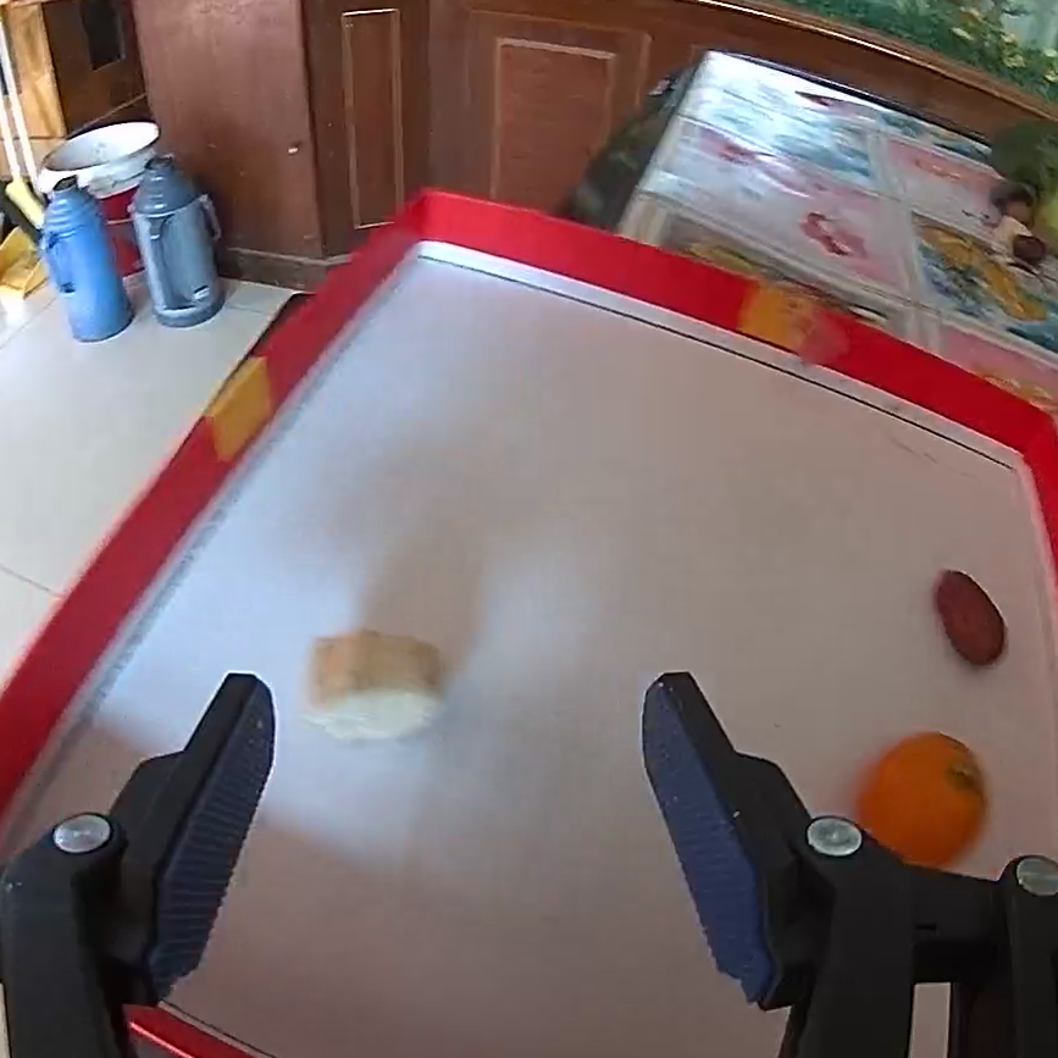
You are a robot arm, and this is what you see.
In a horizontally flipped copy of this photo, which side of the red date would the pale chunk be on: left or right?
=> right
Suppose the picture is spun 180°: on which side of the pale chunk does the red date land, left or right?
=> left
